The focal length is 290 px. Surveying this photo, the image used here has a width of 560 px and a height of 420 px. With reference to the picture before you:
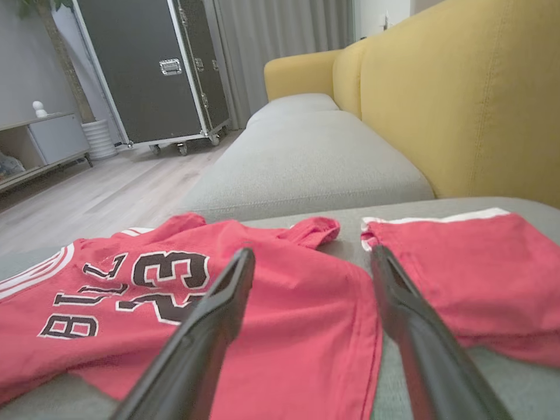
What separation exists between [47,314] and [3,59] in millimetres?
3205

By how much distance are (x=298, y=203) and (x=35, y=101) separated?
9.645ft

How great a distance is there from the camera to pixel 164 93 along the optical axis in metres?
2.441

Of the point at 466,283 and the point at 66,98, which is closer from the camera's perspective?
the point at 466,283

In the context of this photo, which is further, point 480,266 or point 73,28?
point 73,28

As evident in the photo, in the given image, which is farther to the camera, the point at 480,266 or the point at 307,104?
the point at 307,104

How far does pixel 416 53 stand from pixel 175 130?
2.238 m

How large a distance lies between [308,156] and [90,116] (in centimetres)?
306.4

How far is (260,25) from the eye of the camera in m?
3.152

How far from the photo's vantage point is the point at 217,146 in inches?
110.86

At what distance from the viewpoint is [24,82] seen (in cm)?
262.1

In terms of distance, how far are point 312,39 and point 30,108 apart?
2.692m

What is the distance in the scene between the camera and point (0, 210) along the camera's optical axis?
204.1cm

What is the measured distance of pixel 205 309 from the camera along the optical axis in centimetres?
7.8

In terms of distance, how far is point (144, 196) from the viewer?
71.27 inches

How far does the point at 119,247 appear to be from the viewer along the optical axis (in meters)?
0.359

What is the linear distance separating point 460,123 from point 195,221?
485mm

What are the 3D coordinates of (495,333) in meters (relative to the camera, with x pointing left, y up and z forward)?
(-0.132, -0.075, 0.157)

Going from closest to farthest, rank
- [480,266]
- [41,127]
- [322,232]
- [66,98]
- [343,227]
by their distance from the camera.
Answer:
[480,266] → [322,232] → [343,227] → [41,127] → [66,98]

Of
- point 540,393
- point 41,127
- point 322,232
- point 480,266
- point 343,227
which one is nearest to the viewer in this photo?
point 540,393

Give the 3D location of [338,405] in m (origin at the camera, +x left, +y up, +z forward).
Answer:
(-0.034, -0.113, 0.155)

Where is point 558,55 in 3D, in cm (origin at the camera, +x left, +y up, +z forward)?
(-41.6, 23.5, 39.3)

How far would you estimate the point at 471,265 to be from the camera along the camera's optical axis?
0.202 meters
